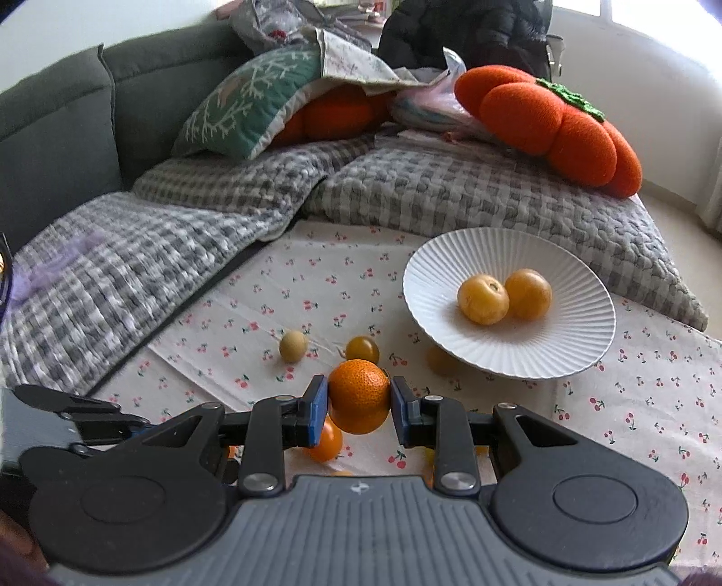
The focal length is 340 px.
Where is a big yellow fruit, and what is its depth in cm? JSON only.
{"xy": [482, 298], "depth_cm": 27.9}
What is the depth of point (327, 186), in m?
0.464
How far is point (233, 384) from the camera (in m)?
0.279
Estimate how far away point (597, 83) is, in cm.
132.3
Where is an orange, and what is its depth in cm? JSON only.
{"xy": [359, 393], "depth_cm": 13.4}
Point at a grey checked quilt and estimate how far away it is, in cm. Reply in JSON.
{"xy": [412, 190], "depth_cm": 41.8}
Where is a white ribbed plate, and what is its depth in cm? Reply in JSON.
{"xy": [560, 345], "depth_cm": 25.4}
